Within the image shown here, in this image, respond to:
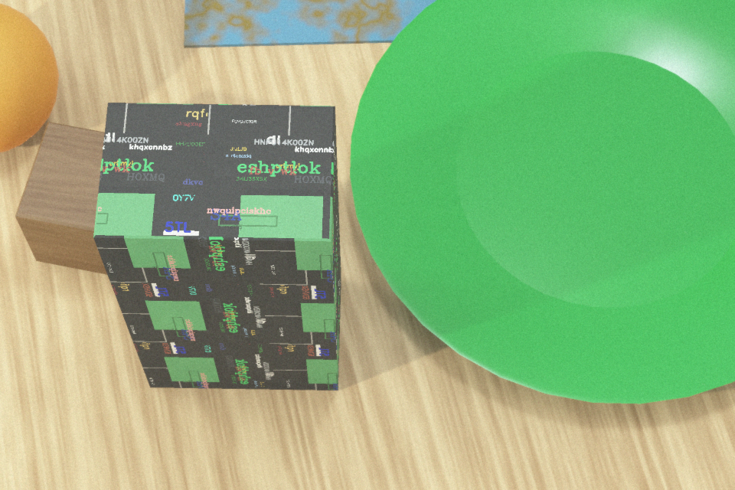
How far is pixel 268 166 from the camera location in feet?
1.971

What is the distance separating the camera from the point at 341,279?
2.525ft

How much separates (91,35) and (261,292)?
26.6cm

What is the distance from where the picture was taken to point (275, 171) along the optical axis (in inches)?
23.61

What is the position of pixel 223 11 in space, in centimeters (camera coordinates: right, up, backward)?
(-8.1, 13.1, -83.8)

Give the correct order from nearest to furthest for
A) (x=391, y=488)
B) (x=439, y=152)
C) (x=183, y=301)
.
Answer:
(x=183, y=301), (x=391, y=488), (x=439, y=152)

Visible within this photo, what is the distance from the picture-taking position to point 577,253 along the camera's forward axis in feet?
2.523

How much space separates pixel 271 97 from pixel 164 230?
0.794ft

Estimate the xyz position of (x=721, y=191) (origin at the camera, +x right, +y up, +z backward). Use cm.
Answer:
(18.7, 2.8, -78.5)

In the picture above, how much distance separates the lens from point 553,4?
82.6 centimetres

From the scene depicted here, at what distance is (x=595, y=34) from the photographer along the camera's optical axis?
82.4 centimetres

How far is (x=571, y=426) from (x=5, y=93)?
1.074ft

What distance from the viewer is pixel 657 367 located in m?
0.731

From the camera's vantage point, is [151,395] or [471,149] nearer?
[151,395]

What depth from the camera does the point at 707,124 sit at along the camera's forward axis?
0.802 m

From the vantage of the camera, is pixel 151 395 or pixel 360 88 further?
pixel 360 88

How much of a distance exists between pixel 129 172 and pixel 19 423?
195mm
